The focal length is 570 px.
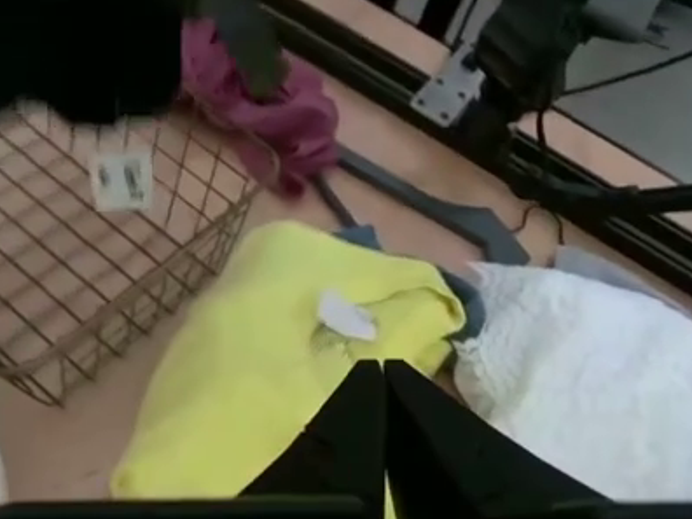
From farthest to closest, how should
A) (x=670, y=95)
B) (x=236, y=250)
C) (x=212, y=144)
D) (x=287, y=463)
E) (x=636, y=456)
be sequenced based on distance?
(x=670, y=95) → (x=212, y=144) → (x=236, y=250) → (x=636, y=456) → (x=287, y=463)

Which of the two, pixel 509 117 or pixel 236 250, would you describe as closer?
pixel 236 250

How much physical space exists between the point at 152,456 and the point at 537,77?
1.588 ft

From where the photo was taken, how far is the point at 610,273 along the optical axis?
22.71 inches

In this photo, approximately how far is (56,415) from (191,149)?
27.3cm

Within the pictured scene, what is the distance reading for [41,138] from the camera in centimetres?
49.3

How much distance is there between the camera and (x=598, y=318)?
435 mm

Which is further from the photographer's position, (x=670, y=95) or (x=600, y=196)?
(x=670, y=95)

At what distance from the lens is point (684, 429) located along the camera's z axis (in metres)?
0.391

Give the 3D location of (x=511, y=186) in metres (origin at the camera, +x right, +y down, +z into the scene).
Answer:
(0.182, -0.081, 0.636)

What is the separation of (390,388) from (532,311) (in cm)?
38.4

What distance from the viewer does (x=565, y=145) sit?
2.330ft

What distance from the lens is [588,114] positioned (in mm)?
2522

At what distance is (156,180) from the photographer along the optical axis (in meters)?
0.500

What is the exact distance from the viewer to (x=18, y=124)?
495 mm

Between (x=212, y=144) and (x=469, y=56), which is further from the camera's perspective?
(x=469, y=56)

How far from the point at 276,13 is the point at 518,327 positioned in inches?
18.96

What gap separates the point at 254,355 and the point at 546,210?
41.1 centimetres

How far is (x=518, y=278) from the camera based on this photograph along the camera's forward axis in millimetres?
480

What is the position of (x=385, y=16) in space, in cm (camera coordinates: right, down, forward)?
(5.2, -32.4, 77.0)

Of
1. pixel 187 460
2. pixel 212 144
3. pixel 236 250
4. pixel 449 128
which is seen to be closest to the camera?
pixel 187 460

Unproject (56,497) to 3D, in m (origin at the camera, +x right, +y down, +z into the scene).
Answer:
(-0.180, 0.148, 0.338)
